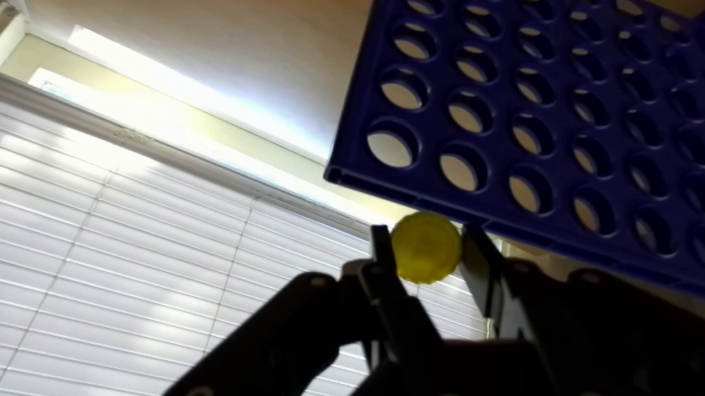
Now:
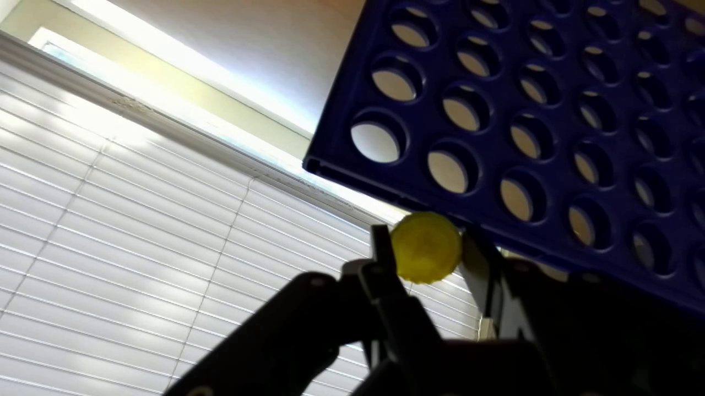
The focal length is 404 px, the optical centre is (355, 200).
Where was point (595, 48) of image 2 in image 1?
[581, 49]
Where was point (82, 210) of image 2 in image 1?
[90, 243]
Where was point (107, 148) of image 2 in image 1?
[111, 180]
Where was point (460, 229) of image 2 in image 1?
moved
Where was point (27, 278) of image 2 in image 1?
[39, 314]
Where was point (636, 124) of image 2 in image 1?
[626, 117]
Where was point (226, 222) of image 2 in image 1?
[231, 244]
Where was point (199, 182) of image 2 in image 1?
[203, 206]
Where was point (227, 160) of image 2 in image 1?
[228, 183]
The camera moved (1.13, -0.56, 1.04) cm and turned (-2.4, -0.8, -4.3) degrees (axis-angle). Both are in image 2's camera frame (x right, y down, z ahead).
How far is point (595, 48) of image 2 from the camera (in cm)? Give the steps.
In image 1: (581, 49)
Lens distortion: small
Corrected for the turn = (581, 49) rotated by (2.4, 0.8, 4.3) degrees = (604, 46)
Disparity in x = 604 − 595 = 9 px, too small to triangulate
Depth by eye ≈ 21.5 cm
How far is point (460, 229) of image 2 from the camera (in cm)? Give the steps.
In image 1: it moved, so can't triangulate
Depth by eye ≈ 16.2 cm
